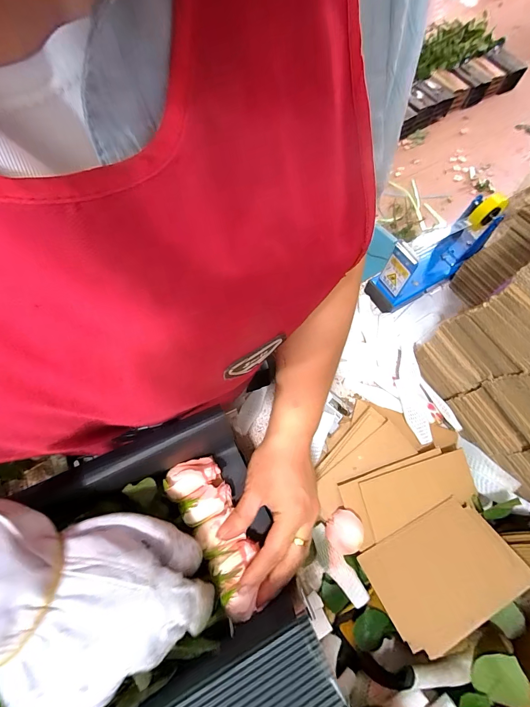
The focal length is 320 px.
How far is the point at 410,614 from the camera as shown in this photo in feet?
1.073

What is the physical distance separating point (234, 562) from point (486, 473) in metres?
0.331

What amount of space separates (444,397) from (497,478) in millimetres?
112

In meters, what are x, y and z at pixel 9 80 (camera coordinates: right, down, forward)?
(-0.088, -0.094, 0.109)

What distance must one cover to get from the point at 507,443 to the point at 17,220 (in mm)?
485

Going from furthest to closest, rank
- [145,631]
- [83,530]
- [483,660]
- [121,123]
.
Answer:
[483,660]
[83,530]
[145,631]
[121,123]

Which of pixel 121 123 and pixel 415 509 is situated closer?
pixel 121 123

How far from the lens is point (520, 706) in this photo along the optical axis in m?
0.287

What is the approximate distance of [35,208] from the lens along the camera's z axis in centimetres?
9.8

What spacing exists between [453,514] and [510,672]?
5.30 inches

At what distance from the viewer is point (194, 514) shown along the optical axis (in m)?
0.290

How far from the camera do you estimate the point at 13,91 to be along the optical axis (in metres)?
0.111

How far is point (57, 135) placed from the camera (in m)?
0.120

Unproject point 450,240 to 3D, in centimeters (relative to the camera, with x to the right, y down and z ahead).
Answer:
(31.7, -19.3, 54.2)

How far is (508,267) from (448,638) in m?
0.448

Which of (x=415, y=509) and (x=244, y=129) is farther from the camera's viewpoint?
(x=415, y=509)

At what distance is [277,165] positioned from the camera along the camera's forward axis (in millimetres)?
140

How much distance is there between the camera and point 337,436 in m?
0.437

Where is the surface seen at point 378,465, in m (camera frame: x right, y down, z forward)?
(0.144, 0.141, 0.403)

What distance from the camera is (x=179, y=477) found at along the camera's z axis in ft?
0.981

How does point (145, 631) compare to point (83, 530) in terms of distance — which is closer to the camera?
point (145, 631)

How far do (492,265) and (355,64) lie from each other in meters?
0.425

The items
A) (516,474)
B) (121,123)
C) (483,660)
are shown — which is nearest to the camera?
(121,123)
